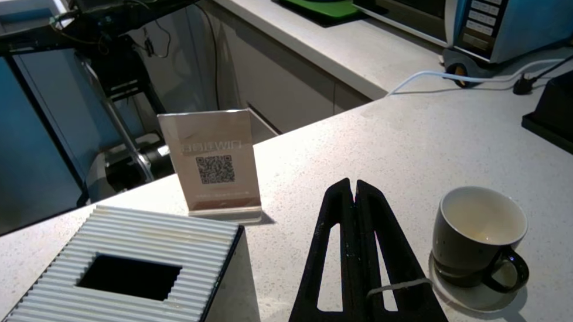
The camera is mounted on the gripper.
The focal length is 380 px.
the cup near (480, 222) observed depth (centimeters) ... 42.6
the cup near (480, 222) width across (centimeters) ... 8.5
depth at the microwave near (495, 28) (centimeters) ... 78.2
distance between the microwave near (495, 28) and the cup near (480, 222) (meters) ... 0.560
